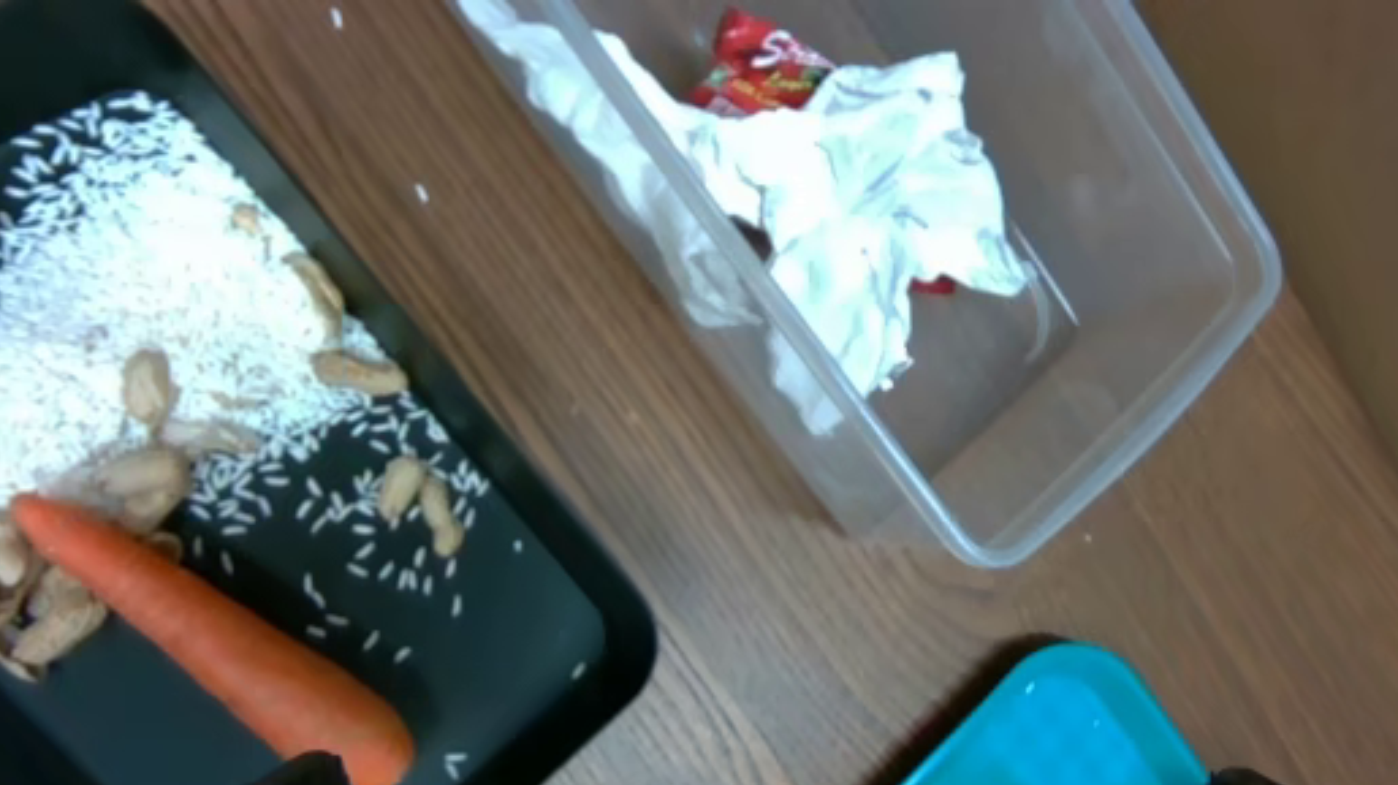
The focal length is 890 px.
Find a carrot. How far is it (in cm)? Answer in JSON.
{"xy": [302, 704], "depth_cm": 26.3}
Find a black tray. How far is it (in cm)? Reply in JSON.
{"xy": [74, 761], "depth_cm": 26.4}
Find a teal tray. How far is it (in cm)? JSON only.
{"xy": [1062, 775], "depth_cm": 38.9}
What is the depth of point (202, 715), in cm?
27.7
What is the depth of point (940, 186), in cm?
34.5
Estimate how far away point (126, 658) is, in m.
0.271
